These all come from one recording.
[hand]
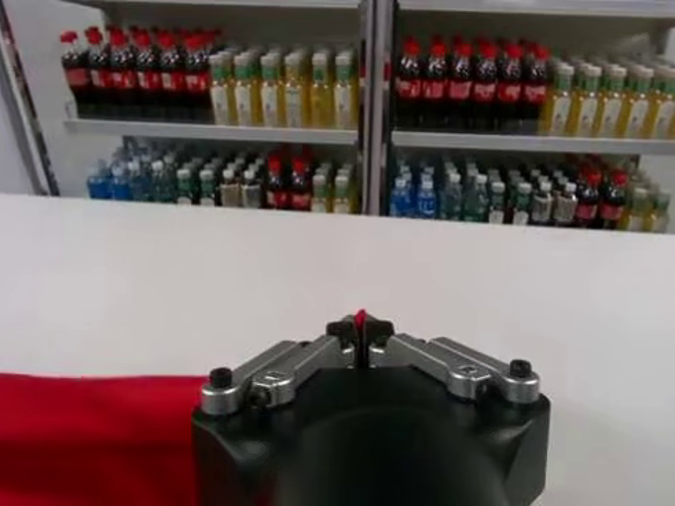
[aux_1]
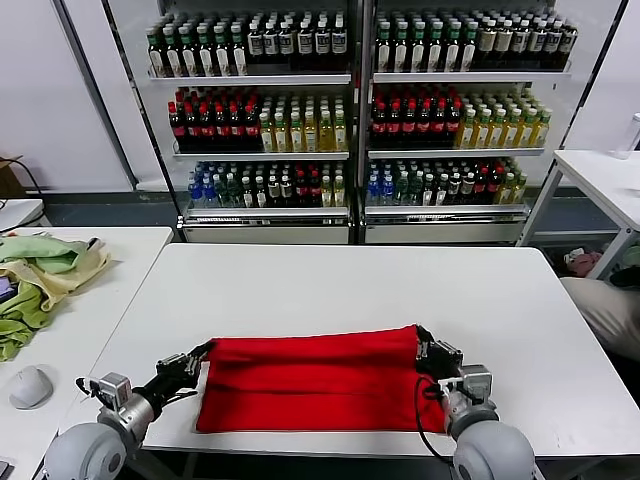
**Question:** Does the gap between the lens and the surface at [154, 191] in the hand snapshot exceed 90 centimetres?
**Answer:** Yes

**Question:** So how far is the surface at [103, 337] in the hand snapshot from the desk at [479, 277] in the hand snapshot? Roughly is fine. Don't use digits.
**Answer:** Thirty-four centimetres

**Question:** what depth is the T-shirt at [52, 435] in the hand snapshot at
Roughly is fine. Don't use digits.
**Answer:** Twenty-eight centimetres

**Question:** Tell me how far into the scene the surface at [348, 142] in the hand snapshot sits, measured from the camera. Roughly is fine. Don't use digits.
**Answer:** One hundred thirty-six centimetres

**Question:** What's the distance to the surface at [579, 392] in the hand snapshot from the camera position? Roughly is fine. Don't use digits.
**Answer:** Thirty-one centimetres

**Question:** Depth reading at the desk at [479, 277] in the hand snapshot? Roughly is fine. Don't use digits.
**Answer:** Forty-five centimetres

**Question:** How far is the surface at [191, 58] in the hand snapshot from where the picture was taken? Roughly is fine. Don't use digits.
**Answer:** One hundred thirty-four centimetres

